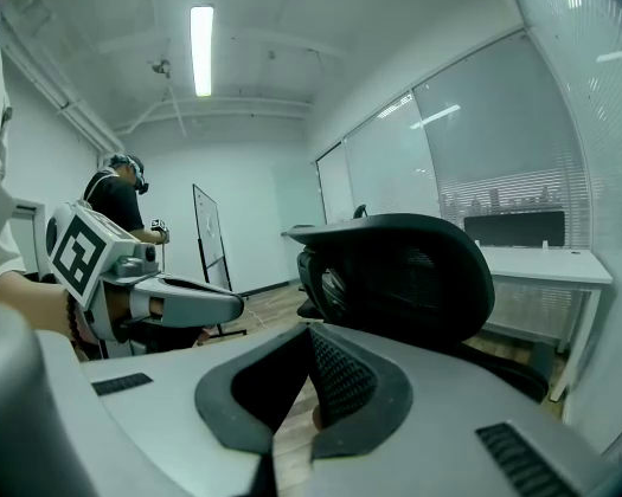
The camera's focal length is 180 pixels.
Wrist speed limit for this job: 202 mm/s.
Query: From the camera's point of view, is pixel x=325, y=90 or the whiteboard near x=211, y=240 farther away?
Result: My answer is pixel x=325, y=90.
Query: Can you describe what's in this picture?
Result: A wide-angle view over a gripper's jaws in a white office-like room, with a dark mesh office chair, a white desk by the windows, a standing whiteboard, another handheld gripper with a black-and-white marker, and a person in a black shirt wearing a headset.
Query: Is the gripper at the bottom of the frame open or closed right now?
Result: It's open, with a gap between the two jaws.
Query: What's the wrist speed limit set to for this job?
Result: The wrist speed limit is 202 mm/s.
